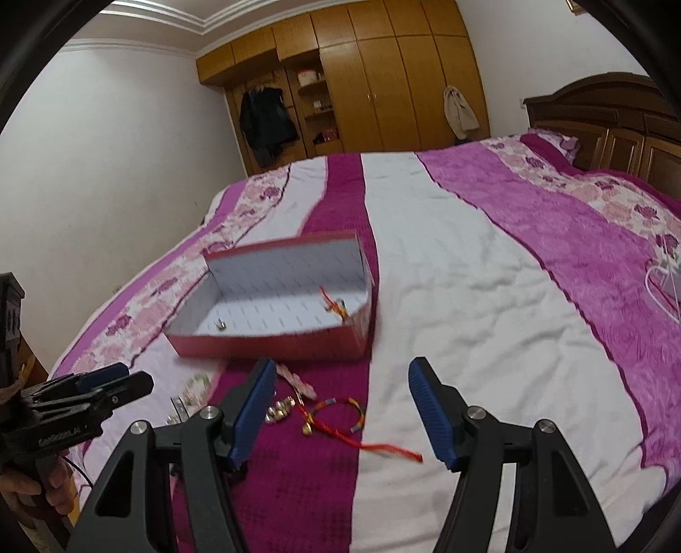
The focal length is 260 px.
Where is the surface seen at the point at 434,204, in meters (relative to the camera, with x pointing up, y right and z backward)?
(0.243, 0.251, -0.638)

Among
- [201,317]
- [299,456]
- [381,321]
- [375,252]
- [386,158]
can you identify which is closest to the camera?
[299,456]

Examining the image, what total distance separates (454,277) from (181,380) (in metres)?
0.394

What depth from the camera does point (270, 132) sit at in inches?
101.71

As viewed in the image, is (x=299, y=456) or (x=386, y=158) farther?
(x=386, y=158)

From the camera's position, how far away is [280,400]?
0.238 metres

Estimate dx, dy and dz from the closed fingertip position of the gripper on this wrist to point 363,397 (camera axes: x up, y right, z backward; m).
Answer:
(-0.056, 0.020, -0.095)

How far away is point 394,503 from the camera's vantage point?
136 millimetres

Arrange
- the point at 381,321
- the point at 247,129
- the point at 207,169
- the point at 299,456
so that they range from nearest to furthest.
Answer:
the point at 299,456
the point at 381,321
the point at 207,169
the point at 247,129

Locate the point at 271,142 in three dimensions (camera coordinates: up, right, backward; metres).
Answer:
(1.822, -0.833, -2.661)

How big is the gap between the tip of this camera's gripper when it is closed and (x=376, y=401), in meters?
0.109

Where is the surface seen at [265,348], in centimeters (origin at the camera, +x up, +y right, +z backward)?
(-5.8, -8.2, -27.2)

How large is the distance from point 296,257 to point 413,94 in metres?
2.552

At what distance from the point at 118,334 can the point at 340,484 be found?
0.548 m

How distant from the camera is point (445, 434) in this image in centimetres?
6.9

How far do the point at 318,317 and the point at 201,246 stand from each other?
24.93 inches

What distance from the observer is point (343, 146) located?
7.621ft

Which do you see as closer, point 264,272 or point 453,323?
point 453,323

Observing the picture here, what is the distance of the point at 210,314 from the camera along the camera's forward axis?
397 millimetres

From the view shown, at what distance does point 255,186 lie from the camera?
1.226 m

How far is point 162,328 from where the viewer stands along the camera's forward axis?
395 millimetres

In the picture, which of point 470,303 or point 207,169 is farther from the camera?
point 207,169

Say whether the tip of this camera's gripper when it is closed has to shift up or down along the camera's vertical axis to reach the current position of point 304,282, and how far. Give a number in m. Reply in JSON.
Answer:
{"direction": "up", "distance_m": 0.057}

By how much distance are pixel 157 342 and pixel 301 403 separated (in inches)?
12.14

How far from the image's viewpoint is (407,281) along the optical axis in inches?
13.94

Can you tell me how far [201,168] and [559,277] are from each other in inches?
113.88

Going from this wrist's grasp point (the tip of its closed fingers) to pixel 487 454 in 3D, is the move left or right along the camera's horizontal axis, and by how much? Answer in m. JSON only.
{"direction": "right", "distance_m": 0.039}
